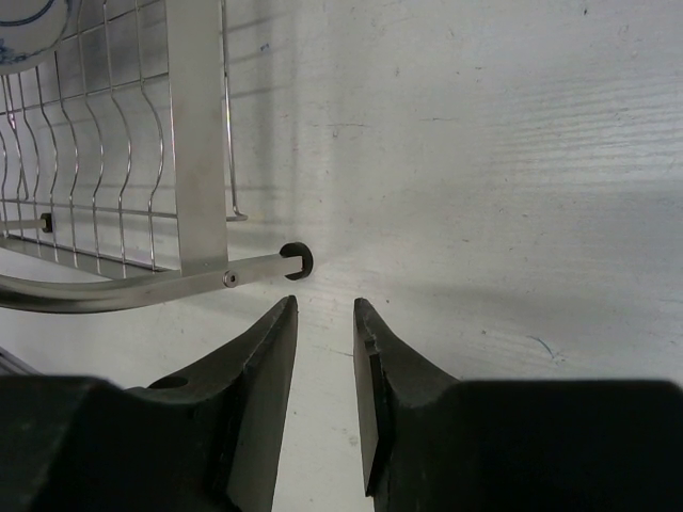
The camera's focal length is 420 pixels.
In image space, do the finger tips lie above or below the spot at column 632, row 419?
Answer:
Above.
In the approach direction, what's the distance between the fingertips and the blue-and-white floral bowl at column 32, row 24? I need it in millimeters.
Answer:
178 mm.
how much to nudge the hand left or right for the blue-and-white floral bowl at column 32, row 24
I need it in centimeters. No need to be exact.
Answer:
18 cm left.
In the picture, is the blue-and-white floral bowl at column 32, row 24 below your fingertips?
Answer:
No.
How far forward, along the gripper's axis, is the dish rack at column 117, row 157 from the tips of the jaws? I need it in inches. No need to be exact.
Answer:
9 in.
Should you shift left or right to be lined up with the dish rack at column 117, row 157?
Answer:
Left.
